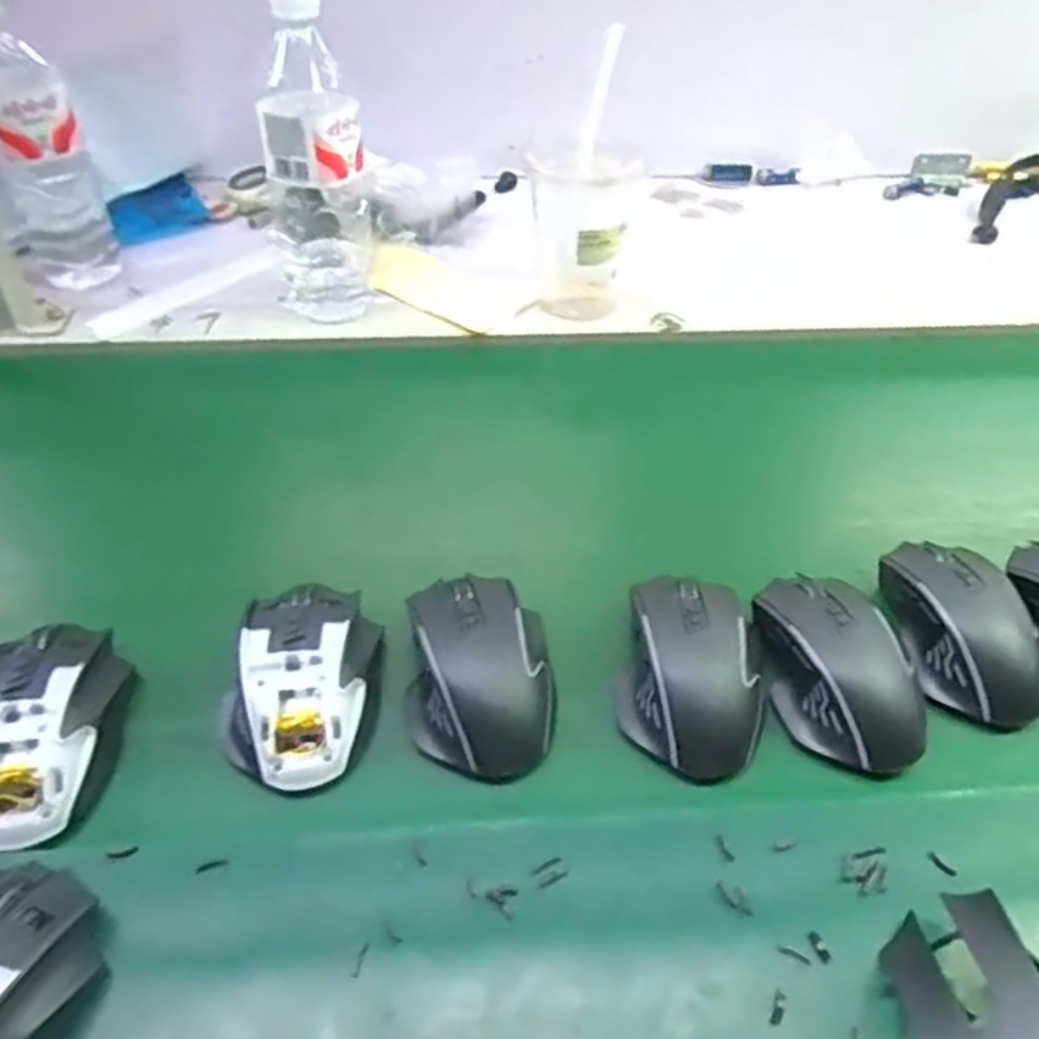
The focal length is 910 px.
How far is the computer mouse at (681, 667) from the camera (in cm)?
46.6
